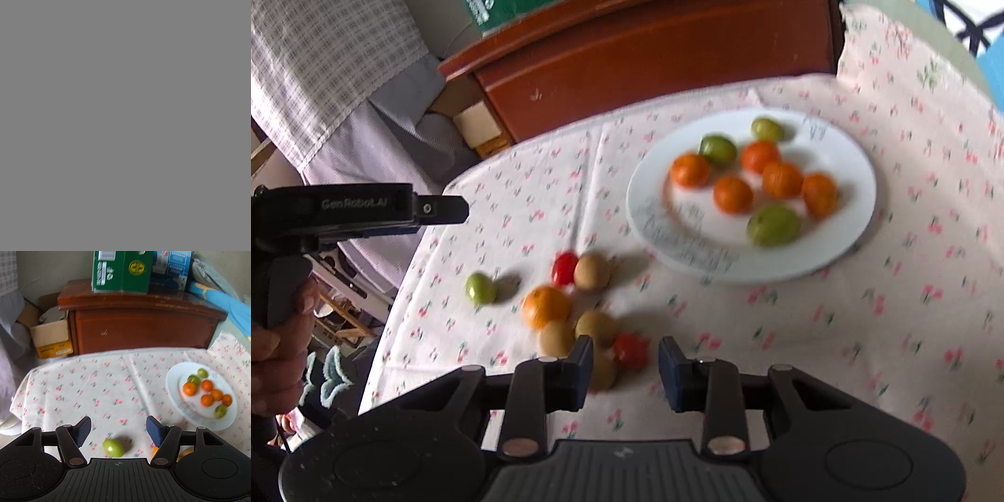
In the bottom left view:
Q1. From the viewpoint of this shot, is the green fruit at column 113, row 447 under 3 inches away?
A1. no

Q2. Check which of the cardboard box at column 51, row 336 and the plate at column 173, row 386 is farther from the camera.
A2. the cardboard box

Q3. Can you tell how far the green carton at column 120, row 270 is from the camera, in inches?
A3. about 8.9 inches

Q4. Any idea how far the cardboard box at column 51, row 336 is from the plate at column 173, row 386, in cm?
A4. about 38.5 centimetres

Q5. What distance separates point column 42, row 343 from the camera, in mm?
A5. about 406 millimetres

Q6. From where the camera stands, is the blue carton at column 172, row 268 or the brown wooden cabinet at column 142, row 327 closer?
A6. the brown wooden cabinet

